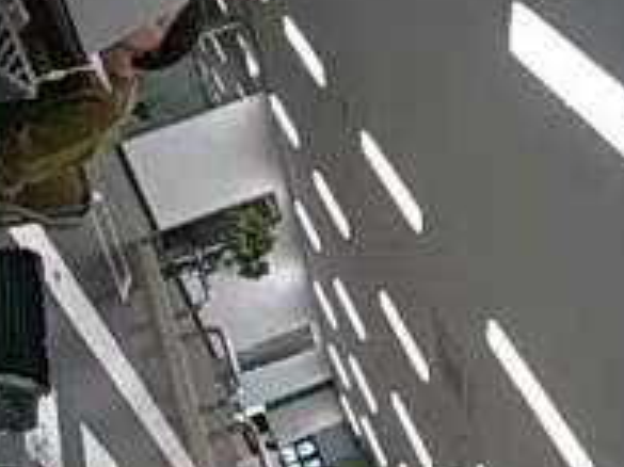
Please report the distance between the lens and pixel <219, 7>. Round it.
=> about 8.0 m
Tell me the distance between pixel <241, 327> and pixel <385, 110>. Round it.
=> about 3.5 m
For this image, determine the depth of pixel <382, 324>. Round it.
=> about 7.4 m
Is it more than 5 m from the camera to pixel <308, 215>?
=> yes
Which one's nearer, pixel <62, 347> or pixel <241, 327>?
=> pixel <62, 347>
